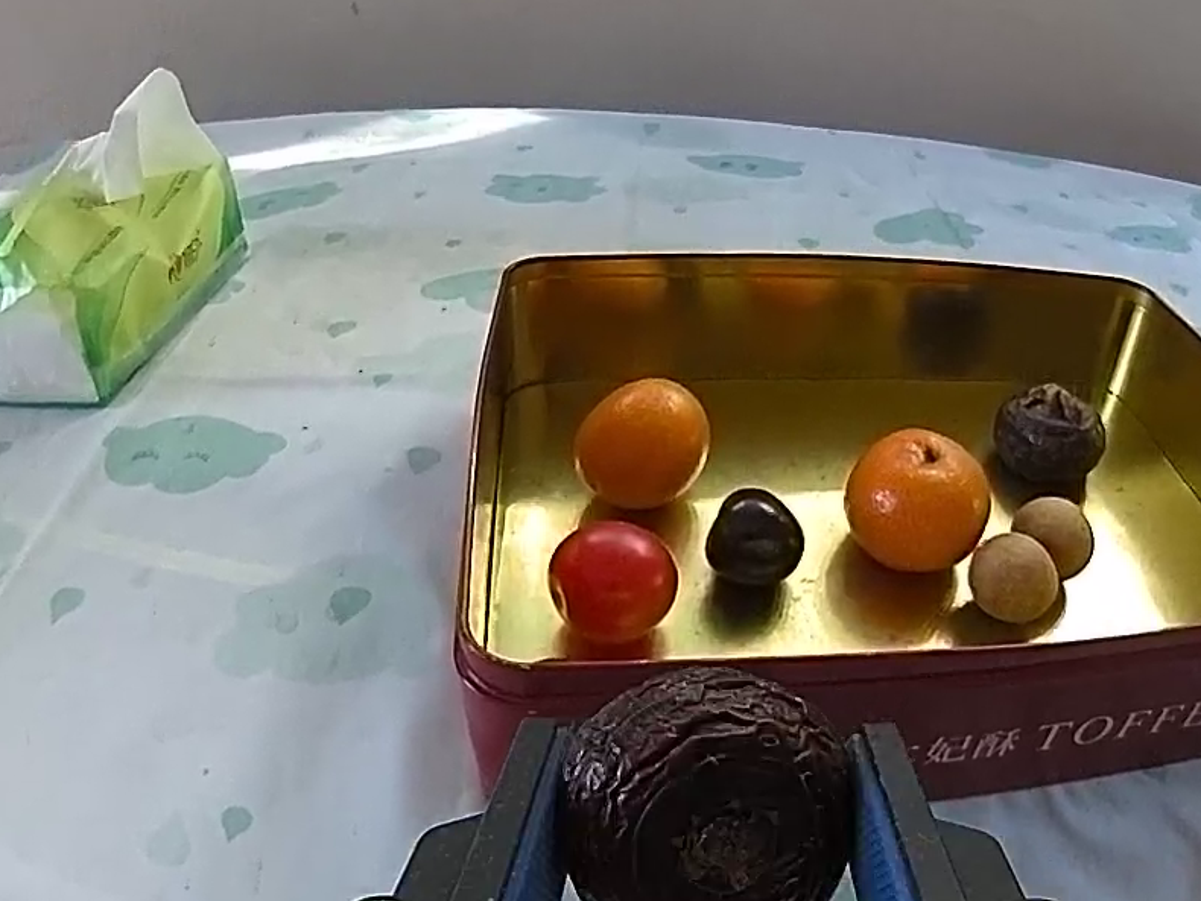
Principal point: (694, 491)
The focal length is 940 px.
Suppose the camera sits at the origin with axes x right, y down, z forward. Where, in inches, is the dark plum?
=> (0.5, 0.3, 9.4)
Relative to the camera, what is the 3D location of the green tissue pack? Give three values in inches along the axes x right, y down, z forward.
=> (-8.8, -3.1, 10.9)
